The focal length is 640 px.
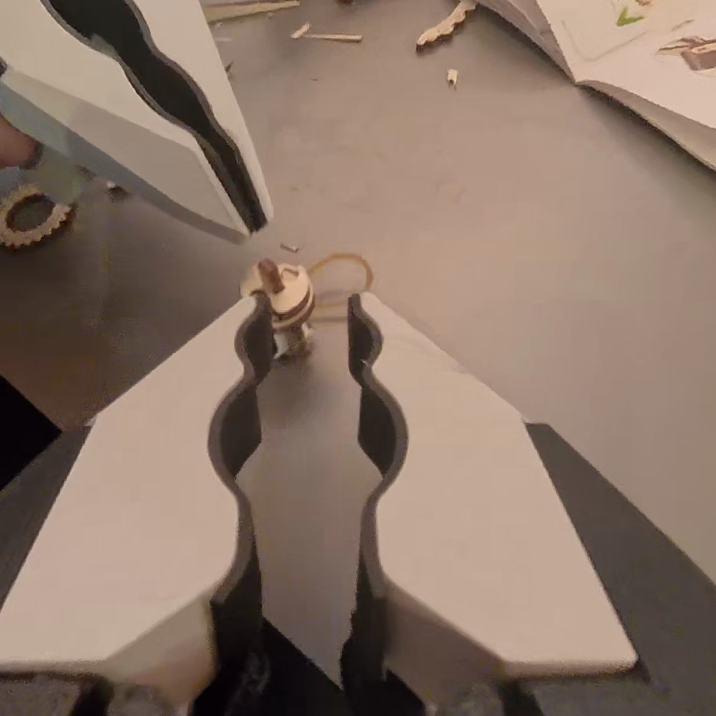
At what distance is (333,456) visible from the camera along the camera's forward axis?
17.5cm

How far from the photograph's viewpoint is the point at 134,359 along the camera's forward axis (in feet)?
0.65

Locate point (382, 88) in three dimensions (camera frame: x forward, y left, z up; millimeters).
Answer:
(253, -7, 106)

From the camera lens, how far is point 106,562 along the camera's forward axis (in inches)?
2.77

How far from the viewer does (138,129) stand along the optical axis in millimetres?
145

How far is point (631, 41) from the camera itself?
243 millimetres

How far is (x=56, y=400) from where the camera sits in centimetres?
19.4

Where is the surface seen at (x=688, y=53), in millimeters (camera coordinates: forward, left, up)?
(228, -110, 104)

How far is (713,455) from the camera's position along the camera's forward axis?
0.540 feet

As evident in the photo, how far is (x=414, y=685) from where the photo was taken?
0.246 feet

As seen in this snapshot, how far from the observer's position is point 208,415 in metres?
0.09
